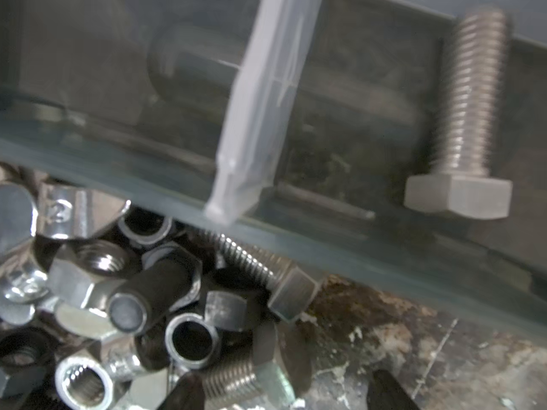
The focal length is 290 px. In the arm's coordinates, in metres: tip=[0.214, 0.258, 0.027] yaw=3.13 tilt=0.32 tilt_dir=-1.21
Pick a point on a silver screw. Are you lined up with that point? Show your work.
Silver screw: pixel (242, 380)
Going straight down, the gripper lands at: (284, 390)
Error right in the image ~ -0.015 m
Error up in the image ~ 0.002 m
Image right, in the arm's axes = (cos(yaw), sin(yaw)) = (cos(3.13), sin(3.13)) = (-1.000, 0.012)
Image up, in the arm's axes = (-sin(yaw), cos(yaw)) = (-0.012, -1.000)
Move = error right * image right + error up * image up = -0.015 * (-1.000, 0.012) + 0.002 * (-0.012, -1.000) = (0.015, -0.002) m
Target = tip + move = (0.214, 0.258) + (0.015, -0.002) = (0.229, 0.256) m
Distance to move = sqrt(0.015**2 + (-0.002)**2) = 0.015 m
Lined up (within 0.02 m)? 0.015 < 0.02, so yes
